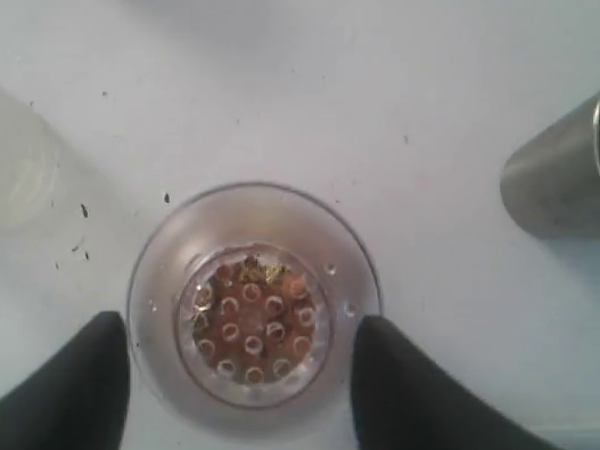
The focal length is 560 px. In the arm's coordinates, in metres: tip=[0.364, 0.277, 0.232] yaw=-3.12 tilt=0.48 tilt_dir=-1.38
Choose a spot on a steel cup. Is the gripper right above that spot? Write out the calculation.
Steel cup: at (553, 177)
Going straight down, the gripper lands at: (261, 318)
Offset right in the image ≈ 0.142 m
Offset up in the image ≈ 0.074 m
Image right, in the arm's axes = (cos(yaw), sin(yaw)) = (cos(-3.12), sin(-3.12)) = (-1.000, -0.022)
Image up, in the arm's axes = (-sin(yaw), cos(yaw)) = (0.022, -1.000)
Move = offset right * image right + offset up * image up = 0.142 * (-1.000, -0.022) + 0.074 * (0.022, -1.000) = (-0.140, -0.077) m
New position = tip + move = (0.364, 0.277) + (-0.140, -0.077) = (0.224, 0.200) m
Length of the move = sqrt((-0.140)^2 + (-0.077)^2) = 0.160 m
Lined up (within 0.02 m)? 0.160 >= 0.02, so no
